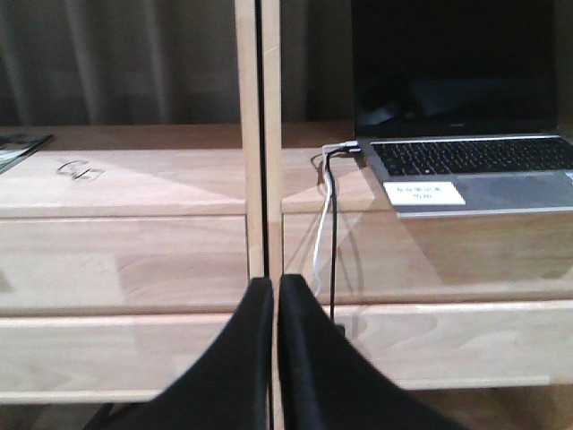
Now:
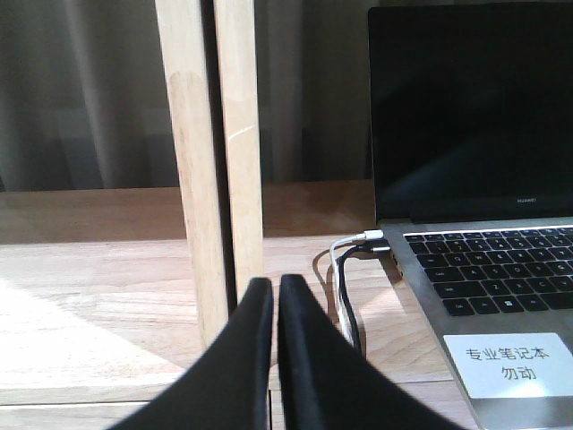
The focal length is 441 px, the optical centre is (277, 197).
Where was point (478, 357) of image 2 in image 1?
[401, 190]
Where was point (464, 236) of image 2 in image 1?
[410, 143]
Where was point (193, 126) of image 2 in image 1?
[247, 47]
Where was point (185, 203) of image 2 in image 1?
[241, 90]
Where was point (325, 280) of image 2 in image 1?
[317, 167]
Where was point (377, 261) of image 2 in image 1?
[352, 158]
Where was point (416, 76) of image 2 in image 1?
[382, 40]
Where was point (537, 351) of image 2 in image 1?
[436, 188]
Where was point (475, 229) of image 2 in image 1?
[418, 140]
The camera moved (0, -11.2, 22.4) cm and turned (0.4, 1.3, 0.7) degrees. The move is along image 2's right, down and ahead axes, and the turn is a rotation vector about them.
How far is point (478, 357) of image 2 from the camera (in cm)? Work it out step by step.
Match in image 1: (401, 190)
Lens distortion: small
Without the rotation = (401, 190) rotated by (-0.4, -1.3, -0.7) degrees = (390, 192)
Parallax in y = 192 − 357 = -165 px
Pixels from centre = 192 − 197 = -5 px
Depth = (focal length × move down − pixels from centre × move ahead) / parallax = (441 × (-11.2) − (-5) × 22.4) / (-165) = (-4939.2 − (-112)) / (-165) = -4827.2 / (-165) = 29.3 cm
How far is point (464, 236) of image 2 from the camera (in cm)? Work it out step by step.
Match in image 1: (410, 143)
Lens distortion: small
Without the rotation = (410, 143) rotated by (-0.4, -1.3, -0.7) degrees = (398, 145)
Parallax in y = 145 − 236 = -91 px
Pixels from centre = 145 − 197 = -52 px
Depth = (focal length × move down − pixels from centre × move ahead) / parallax = (441 × (-11.2) − (-52) × 22.4) / (-91) = (-4939.2 − (-1164.8)) / (-91) = -3774.4 / (-91) = 41.5 cm
